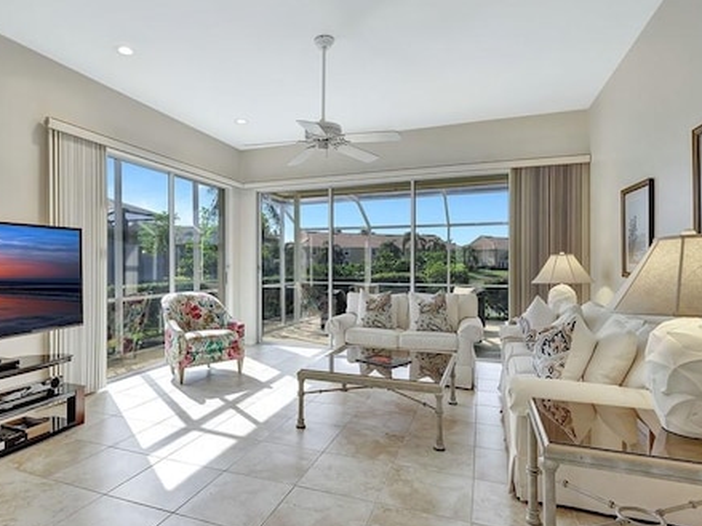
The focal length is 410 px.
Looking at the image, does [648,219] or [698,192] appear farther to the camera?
[648,219]

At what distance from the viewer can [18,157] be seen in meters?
3.21

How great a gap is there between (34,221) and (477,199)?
5.12 meters

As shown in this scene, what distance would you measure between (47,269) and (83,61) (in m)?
1.95

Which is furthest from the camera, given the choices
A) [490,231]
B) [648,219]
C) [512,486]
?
[490,231]

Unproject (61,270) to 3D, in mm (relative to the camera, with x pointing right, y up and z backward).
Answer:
(-2369, -65, -3132)

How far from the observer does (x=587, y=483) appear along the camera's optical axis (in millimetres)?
2238

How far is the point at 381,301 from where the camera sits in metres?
5.07

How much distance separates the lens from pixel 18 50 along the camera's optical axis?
317cm

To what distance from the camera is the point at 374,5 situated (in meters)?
2.94

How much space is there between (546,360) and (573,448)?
112 centimetres

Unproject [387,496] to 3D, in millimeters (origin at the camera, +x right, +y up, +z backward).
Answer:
(186, -1297, -2338)

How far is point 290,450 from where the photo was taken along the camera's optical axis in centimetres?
284

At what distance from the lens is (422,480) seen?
2532 millimetres

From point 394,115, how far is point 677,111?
294 cm

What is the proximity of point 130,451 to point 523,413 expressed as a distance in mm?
2514

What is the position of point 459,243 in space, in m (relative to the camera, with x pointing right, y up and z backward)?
(1.44, 0.27, -5.87)

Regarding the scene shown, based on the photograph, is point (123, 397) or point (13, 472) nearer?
point (13, 472)

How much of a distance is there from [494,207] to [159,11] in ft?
14.7

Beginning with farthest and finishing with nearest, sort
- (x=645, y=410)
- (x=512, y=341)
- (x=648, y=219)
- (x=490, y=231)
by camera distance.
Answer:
(x=490, y=231), (x=512, y=341), (x=648, y=219), (x=645, y=410)

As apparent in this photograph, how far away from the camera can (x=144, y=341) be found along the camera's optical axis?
479cm

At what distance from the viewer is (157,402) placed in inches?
145

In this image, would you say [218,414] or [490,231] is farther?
[490,231]
